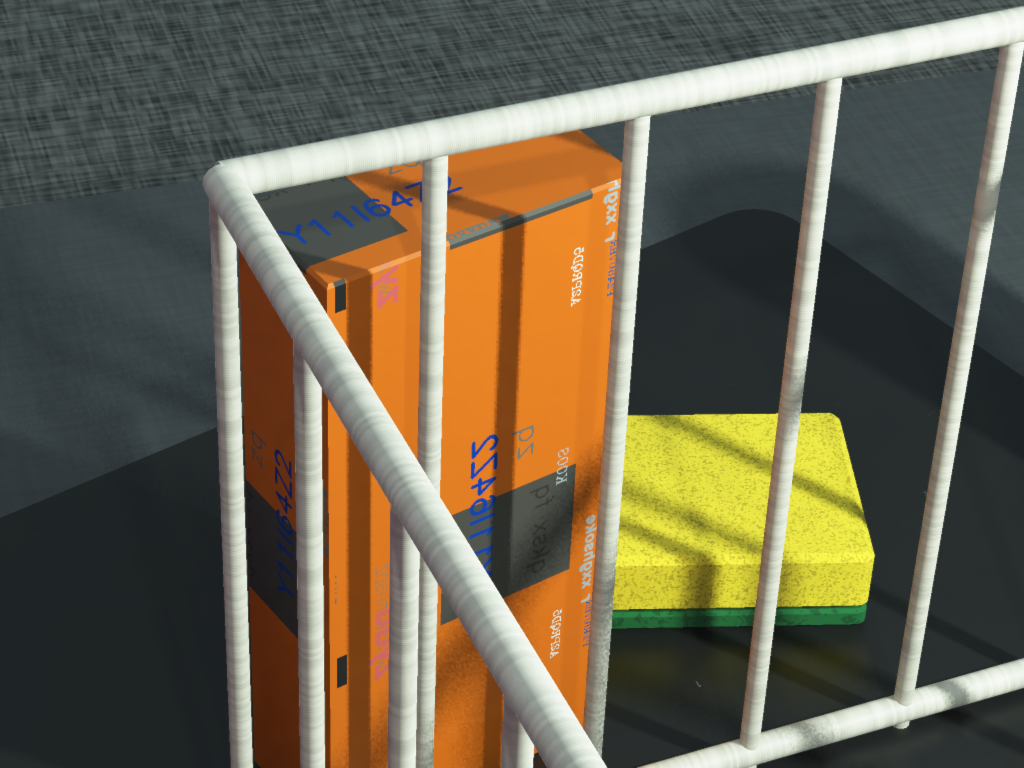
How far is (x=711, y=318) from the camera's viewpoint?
87.4cm

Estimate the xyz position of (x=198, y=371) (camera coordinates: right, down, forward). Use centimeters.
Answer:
(-9.6, -0.4, 84.3)

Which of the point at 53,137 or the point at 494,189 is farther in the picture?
the point at 53,137

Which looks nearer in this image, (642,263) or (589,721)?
(589,721)

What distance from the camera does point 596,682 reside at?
670 mm

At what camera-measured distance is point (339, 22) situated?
2.46 m

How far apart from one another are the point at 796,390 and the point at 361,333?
4.26 inches

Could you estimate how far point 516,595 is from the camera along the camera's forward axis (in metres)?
0.68

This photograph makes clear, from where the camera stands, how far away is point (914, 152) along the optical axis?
957mm

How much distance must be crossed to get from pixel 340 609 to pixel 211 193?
0.452 ft

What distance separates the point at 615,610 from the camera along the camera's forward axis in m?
0.75

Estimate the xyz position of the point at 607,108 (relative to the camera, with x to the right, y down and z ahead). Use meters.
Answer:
(0.020, -0.057, 0.566)

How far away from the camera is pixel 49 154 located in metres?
2.27

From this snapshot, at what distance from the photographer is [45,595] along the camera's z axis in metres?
0.76

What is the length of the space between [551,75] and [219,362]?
1.85m

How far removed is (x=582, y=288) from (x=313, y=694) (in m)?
0.12

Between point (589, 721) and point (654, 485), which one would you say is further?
point (654, 485)
